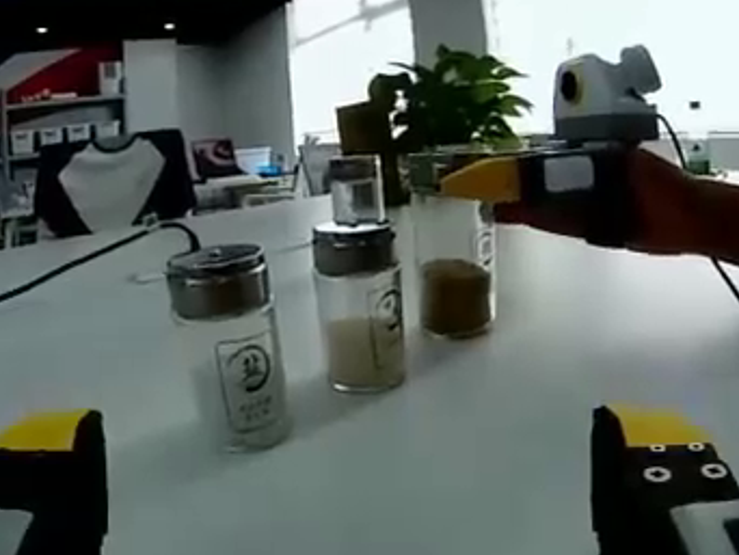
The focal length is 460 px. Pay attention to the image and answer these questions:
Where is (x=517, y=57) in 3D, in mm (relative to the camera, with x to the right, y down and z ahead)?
(905, -1289, 2384)

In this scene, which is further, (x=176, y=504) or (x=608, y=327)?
(x=608, y=327)

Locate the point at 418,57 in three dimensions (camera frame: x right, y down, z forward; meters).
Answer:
(0.351, -1.517, 2.877)

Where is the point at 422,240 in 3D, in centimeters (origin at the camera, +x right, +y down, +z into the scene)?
(3.4, -2.3, 29.0)

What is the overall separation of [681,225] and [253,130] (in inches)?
197.57

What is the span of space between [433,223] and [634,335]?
0.509ft

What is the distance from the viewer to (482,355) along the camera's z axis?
0.886 feet

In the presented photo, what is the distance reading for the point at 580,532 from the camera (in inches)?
4.91

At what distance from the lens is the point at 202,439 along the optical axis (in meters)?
0.198

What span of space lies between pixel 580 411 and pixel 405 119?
0.895 metres

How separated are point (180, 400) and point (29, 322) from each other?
0.809ft

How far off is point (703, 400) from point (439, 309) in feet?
0.567

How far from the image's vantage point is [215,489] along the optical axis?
0.163 m

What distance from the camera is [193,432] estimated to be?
0.667ft

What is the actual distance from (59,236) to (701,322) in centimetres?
127.5

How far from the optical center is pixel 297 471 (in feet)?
0.579

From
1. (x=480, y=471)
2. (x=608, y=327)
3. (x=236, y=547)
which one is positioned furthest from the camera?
(x=608, y=327)

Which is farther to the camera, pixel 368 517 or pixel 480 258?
pixel 480 258

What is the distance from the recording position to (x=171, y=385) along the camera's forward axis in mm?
251

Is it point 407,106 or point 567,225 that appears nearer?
point 567,225

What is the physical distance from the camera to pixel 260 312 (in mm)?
182

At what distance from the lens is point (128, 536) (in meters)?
0.130

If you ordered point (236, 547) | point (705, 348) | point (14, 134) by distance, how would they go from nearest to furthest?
1. point (236, 547)
2. point (705, 348)
3. point (14, 134)
